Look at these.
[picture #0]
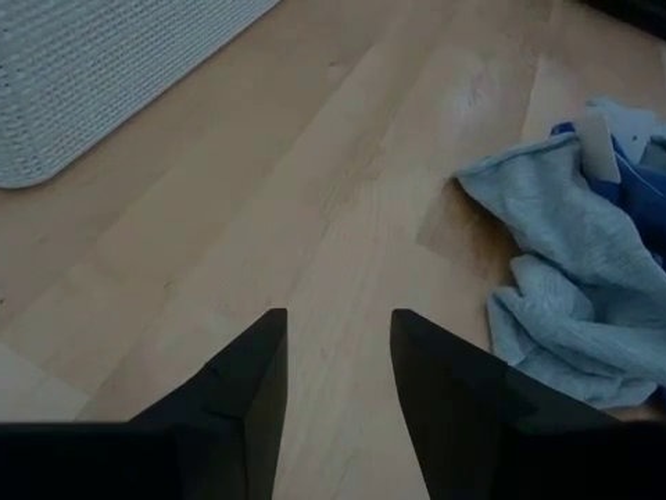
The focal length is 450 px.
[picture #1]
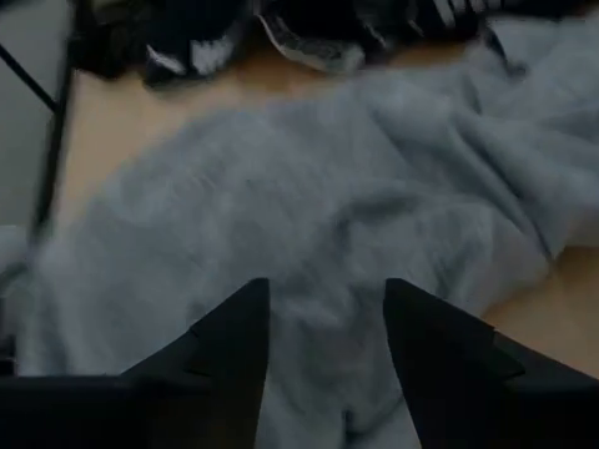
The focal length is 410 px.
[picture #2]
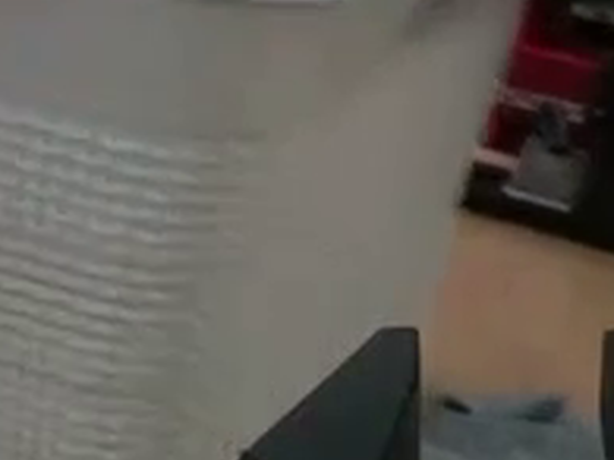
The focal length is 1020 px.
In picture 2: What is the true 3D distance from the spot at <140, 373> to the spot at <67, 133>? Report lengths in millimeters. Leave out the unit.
44
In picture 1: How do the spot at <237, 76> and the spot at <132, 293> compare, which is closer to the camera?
spot at <132, 293>
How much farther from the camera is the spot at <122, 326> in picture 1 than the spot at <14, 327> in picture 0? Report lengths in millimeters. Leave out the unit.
66
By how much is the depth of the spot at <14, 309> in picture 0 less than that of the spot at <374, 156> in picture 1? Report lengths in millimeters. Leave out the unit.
59
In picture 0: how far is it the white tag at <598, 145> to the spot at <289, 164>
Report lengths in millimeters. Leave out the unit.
160
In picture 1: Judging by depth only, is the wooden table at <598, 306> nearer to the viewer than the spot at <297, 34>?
yes
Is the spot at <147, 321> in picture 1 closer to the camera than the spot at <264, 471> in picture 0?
no
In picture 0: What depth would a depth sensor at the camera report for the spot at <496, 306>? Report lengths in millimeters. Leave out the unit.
225
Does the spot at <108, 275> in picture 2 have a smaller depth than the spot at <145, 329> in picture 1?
yes
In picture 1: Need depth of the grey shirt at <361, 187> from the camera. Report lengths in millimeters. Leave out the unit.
211
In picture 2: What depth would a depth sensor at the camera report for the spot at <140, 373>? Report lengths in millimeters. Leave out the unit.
184
